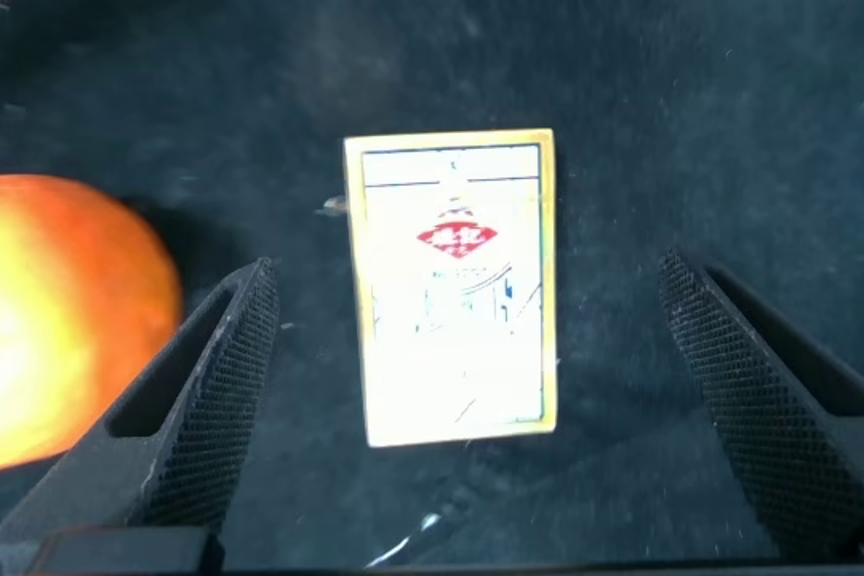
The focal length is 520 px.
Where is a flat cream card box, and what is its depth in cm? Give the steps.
Location: (453, 288)
Opposite edges: (448, 133), (463, 439)
Size in the image = √((463 − 448)² + (439 − 133)²) = 306 px
Physical size ≈ 9.7 cm
Distance = focal length × physical size / size in the image = 520 × 9.7 / 306 = 16.5 cm
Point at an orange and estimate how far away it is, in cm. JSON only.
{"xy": [29, 320], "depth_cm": 10.7}
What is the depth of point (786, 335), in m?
0.088
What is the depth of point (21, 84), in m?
0.155
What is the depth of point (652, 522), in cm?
20.0
